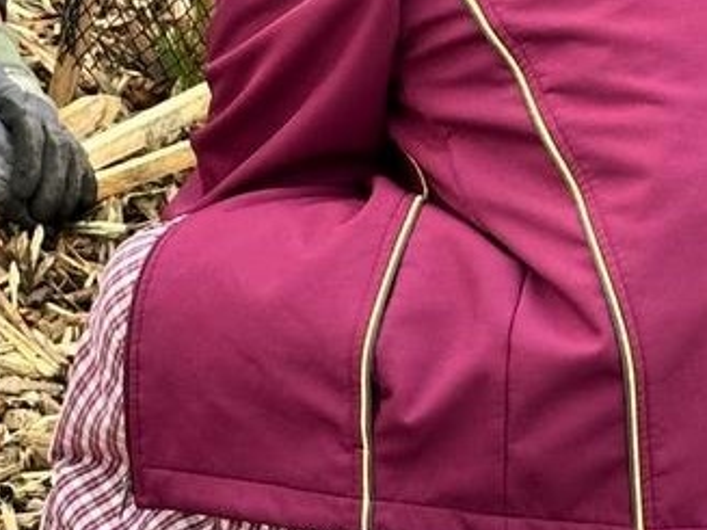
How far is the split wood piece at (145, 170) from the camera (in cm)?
287.3
